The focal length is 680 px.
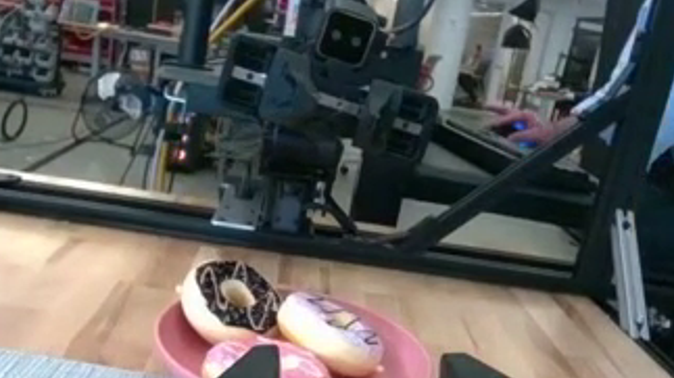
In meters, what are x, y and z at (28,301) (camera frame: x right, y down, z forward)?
(-0.217, 0.079, 0.458)

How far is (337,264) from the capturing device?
655 millimetres

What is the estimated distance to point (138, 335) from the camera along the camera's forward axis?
44.1cm

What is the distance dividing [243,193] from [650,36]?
447mm

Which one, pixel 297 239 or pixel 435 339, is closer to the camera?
pixel 435 339

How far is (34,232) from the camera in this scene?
565 millimetres

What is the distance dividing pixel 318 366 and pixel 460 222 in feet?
1.107

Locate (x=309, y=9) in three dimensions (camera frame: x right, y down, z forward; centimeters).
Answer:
(-2.3, -14.2, 55.7)

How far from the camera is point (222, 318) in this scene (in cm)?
43.3

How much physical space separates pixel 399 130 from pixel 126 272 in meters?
0.260

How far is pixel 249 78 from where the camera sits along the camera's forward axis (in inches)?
24.29

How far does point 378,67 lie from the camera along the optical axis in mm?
577

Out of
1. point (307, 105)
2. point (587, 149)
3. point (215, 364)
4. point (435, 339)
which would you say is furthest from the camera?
point (587, 149)

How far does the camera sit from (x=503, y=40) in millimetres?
3769

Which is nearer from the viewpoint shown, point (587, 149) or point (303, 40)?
point (303, 40)

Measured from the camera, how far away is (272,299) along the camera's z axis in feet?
1.531

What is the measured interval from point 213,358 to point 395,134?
282 mm

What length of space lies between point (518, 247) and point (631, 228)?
0.377 ft

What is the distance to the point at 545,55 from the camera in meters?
3.773

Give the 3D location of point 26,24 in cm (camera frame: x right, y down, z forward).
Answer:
(-180.5, -95.0, 394.3)

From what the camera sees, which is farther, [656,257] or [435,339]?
[656,257]

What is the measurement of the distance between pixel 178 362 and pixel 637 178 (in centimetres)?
55.9

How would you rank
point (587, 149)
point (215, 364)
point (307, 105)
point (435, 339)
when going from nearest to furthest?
1. point (215, 364)
2. point (435, 339)
3. point (307, 105)
4. point (587, 149)
